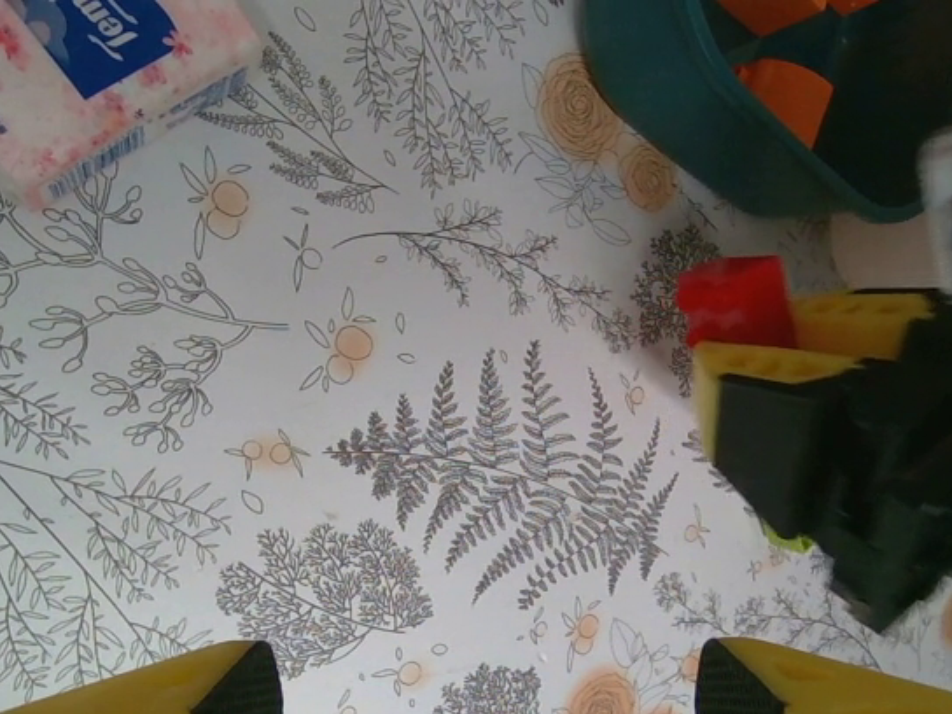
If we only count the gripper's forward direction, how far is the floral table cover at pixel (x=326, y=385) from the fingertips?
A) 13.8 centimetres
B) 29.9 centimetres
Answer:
A)
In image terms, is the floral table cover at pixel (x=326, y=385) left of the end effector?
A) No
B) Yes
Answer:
B)
